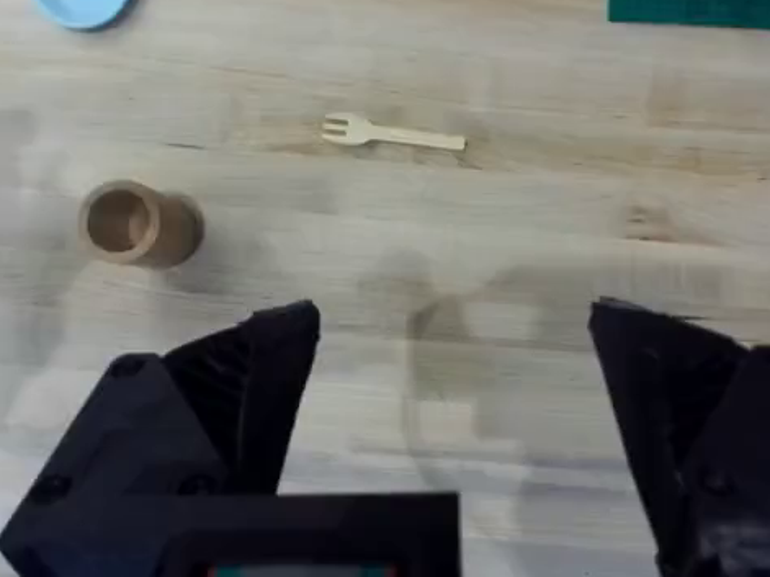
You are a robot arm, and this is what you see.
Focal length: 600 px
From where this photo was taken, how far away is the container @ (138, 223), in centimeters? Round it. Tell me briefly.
In this image, the depth of the container @ (138, 223) is roughly 44 centimeters.
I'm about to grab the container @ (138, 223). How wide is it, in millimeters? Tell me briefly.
The real-world width of the container @ (138, 223) is close to 55 millimeters.
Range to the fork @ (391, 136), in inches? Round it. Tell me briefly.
The fork @ (391, 136) sits 19 inches from the camera.
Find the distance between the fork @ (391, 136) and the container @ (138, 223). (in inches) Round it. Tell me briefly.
The segment joining the fork @ (391, 136) and the container @ (138, 223) has a length of 8 inches.
